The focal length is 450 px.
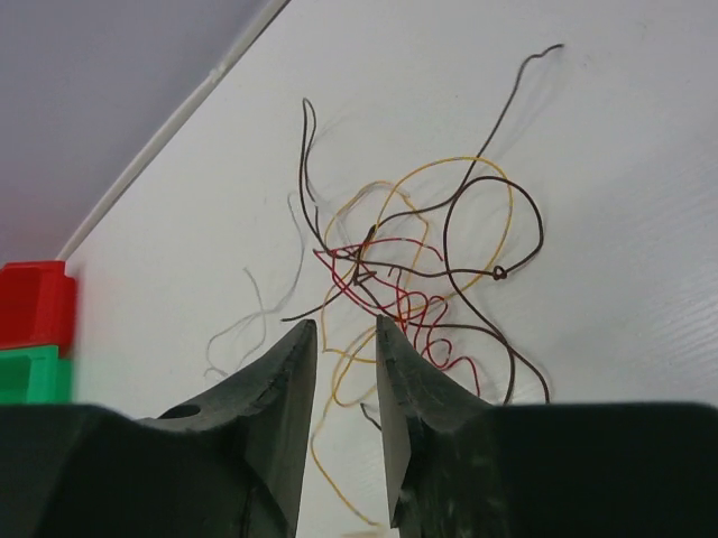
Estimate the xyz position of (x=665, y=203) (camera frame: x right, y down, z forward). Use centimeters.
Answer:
(14.2, -3.2, 20.5)

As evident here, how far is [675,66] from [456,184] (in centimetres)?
12.3

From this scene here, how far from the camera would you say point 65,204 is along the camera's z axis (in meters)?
0.625

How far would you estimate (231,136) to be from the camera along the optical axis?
451 millimetres

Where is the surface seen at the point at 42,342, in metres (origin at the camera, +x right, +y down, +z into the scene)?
(-0.395, 0.087, 0.543)

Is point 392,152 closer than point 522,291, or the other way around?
point 522,291

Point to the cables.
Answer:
(410, 303)

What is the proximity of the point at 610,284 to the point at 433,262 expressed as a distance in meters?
0.098

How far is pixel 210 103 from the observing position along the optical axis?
19.51 inches

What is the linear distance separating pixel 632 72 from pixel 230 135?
1.172ft

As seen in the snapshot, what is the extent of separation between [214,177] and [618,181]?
1.203 feet

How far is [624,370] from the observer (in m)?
0.199

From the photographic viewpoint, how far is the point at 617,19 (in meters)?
0.238

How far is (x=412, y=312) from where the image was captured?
274 mm

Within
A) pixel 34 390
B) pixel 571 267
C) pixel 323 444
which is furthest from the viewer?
pixel 34 390

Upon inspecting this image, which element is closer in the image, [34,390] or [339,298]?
[339,298]

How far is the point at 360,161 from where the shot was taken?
0.331 m

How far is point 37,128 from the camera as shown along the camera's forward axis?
51.7cm
